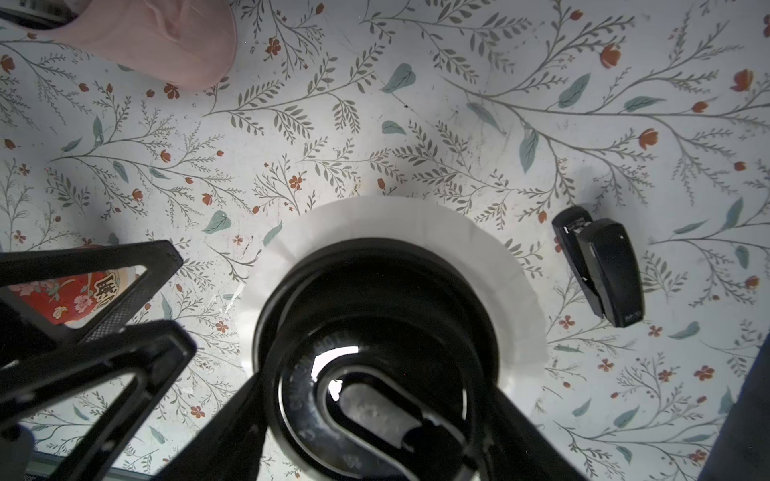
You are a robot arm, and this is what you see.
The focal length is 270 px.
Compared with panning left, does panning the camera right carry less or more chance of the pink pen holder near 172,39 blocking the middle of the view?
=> less
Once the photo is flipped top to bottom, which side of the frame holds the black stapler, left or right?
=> right
